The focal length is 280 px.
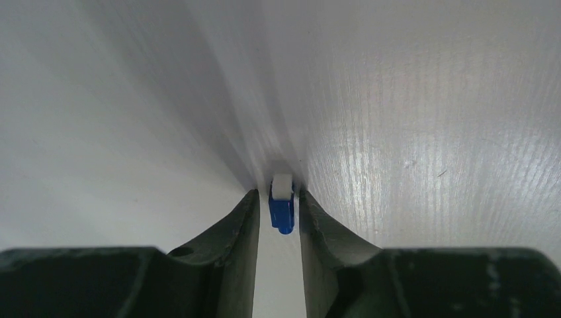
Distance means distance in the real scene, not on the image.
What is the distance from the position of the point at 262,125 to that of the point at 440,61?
2.68 inches

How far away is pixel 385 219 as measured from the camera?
161 mm

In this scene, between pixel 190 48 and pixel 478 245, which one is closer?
pixel 190 48

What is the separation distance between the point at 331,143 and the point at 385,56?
4.2 centimetres

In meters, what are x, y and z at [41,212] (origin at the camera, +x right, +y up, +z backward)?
(-0.156, -0.034, -0.182)

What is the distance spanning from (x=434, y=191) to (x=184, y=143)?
12.3 centimetres

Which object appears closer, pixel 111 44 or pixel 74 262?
pixel 74 262

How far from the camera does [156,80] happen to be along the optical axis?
10.6 centimetres

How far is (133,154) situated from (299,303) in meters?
0.22

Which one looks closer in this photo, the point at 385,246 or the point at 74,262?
the point at 74,262

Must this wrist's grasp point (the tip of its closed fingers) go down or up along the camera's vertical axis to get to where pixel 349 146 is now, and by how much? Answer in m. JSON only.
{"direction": "up", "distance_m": 0.024}

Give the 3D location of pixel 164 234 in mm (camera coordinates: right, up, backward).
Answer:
(-80, -50, -191)

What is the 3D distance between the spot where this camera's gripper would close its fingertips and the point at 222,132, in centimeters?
4.7

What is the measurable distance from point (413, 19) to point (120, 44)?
96 mm

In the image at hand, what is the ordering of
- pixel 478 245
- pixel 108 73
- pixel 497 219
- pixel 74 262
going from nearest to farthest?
1. pixel 74 262
2. pixel 108 73
3. pixel 497 219
4. pixel 478 245

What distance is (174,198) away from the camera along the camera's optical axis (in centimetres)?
16.1

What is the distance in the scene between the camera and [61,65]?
10.4 cm

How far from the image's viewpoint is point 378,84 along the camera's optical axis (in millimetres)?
101

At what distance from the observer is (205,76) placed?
0.339 ft

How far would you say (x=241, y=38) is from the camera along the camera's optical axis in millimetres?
92

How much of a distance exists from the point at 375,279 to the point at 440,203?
0.429 feet

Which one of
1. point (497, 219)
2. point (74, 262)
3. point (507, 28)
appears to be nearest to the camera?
point (74, 262)

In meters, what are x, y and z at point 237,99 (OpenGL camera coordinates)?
(-0.017, 0.023, -0.110)

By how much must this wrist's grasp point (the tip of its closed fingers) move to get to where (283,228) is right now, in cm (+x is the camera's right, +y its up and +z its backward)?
(0.2, -1.9, -0.3)

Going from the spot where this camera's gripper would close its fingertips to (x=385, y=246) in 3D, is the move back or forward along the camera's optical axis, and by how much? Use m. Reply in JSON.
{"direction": "forward", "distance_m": 0.034}

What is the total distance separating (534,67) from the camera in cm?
9.3

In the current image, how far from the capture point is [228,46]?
95mm
